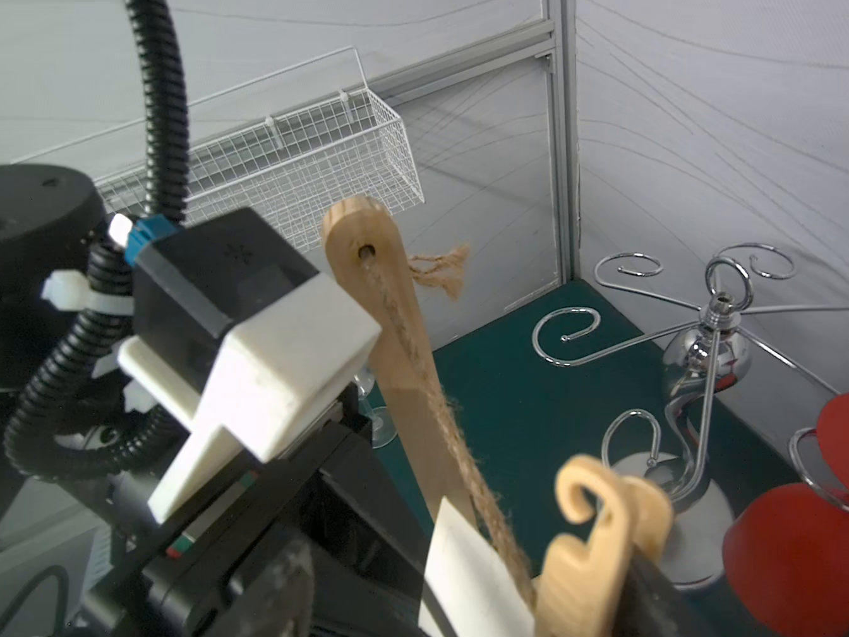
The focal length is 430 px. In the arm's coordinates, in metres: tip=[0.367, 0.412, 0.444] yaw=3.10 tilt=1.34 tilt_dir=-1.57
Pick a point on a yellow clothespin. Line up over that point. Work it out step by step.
Yellow clothespin: pixel (584, 567)
Where the gripper would land: (477, 630)
Error right in the image ≈ 0.025 m
Error up in the image ≈ -0.008 m, ignoring height (the point only appears above the landing spot because of the viewpoint)
Image right, in the arm's axes = (cos(yaw), sin(yaw)) = (cos(3.10), sin(3.10)) = (-0.999, 0.042)
Image up, in the arm's axes = (-sin(yaw), cos(yaw)) = (-0.042, -0.999)
Move = error right × image right + error up × image up = 0.025 × (-0.999, 0.042) + (-0.008) × (-0.042, -0.999) = (-0.025, 0.009) m
Goal = tip + move = (0.367, 0.412) + (-0.025, 0.009) = (0.342, 0.421) m
Length of the move = √((-0.025)² + 0.009²) = 0.027 m
Lined up before the move (within 0.02 m)? 0.027 ≥ 0.02, so no
